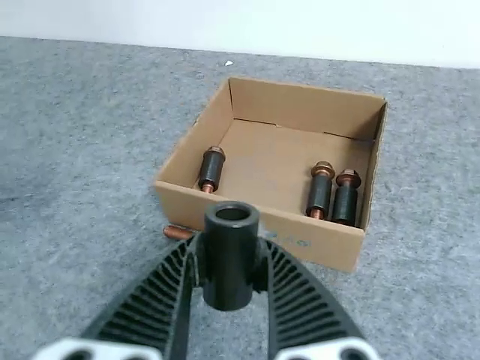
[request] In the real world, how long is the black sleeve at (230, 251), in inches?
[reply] Roughly 1.5 inches at its longest.
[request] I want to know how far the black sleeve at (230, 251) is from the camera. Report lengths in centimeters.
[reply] Looks like 10.8 centimeters.
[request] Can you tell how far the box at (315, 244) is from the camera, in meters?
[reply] 0.234 meters, roughly.
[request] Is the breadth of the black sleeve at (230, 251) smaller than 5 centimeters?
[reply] Yes
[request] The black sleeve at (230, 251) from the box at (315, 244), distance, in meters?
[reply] approx 0.138 meters
